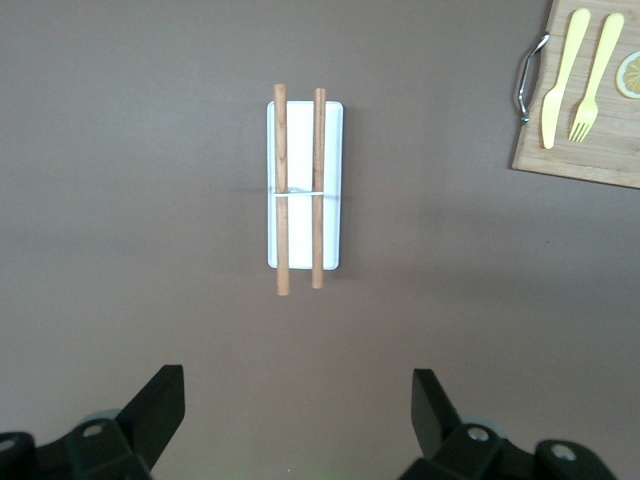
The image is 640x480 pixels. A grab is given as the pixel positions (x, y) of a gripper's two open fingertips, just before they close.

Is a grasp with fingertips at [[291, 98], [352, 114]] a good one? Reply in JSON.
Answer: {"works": false, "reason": "finger_hits_object"}

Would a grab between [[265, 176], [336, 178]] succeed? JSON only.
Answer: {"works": true}

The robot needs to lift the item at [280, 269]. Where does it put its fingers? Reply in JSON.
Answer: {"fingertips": [[265, 196], [327, 212]]}

